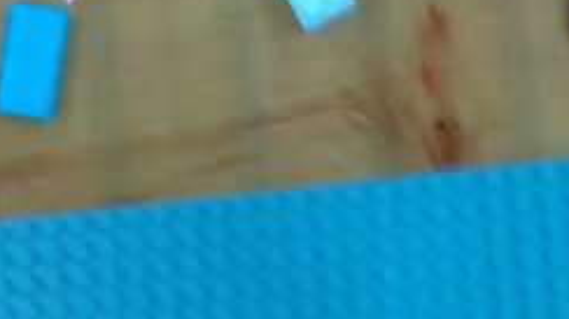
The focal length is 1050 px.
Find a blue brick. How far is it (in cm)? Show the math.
Pixel: (33, 57)
Endpoints: (22, 118), (41, 5)
Size in the image = sqrt((41 - 22)^2 + (118 - 5)^2) = 115 px
Physical size: about 3.2 cm
Depth = focal length * physical size / size in the image = 1050 * 3.2 / 115 = 29.2 cm
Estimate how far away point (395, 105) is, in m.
0.30
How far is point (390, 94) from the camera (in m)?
0.30
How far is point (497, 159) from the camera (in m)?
0.30
